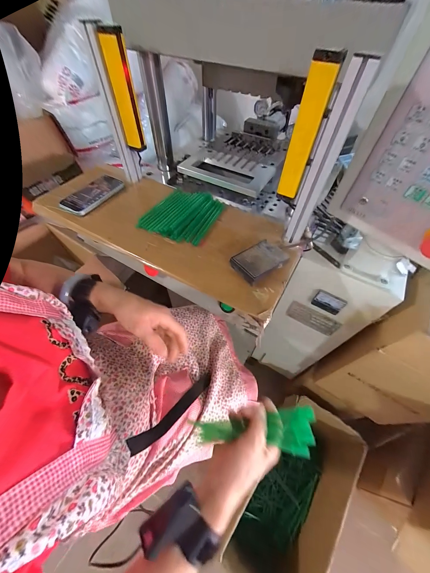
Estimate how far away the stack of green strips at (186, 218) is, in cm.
52.3
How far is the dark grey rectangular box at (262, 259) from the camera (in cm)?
41.9
